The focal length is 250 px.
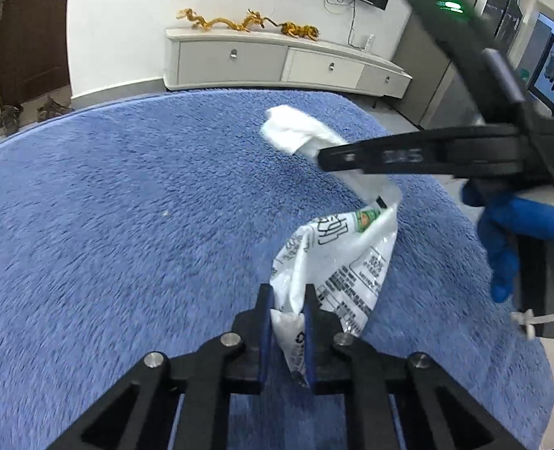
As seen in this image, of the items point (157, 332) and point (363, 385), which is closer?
point (363, 385)

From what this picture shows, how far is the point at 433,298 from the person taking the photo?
0.541 ft

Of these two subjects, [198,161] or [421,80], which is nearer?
[198,161]

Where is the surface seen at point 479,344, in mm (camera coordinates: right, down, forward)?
(169, 102, 142)

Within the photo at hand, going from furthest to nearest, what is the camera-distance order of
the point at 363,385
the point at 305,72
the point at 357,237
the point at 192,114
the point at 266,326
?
the point at 305,72, the point at 192,114, the point at 357,237, the point at 266,326, the point at 363,385

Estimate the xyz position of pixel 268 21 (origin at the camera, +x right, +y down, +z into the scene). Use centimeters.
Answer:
(-6.4, -119.1, 110.9)

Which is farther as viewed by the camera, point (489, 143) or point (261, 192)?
point (261, 192)

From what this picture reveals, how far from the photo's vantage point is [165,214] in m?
0.164

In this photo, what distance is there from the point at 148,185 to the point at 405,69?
2273 mm

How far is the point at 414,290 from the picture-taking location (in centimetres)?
16.7

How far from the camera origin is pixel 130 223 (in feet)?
0.502

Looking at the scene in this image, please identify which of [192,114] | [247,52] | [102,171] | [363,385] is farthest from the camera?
[247,52]

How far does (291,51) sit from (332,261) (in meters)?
1.415

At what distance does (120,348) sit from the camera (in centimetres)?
10.4

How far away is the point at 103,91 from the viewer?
1.067 metres

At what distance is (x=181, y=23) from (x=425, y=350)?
5.099 feet

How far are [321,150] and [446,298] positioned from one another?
160 mm

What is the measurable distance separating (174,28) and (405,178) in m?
1.397

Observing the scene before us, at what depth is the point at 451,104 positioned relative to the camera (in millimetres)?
1542

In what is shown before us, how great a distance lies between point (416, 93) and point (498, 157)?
2.157m

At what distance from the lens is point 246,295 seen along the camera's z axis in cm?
14.1

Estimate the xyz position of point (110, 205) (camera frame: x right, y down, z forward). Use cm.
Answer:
(-12.5, -1.4, 15.7)

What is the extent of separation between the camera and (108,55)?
3.010ft
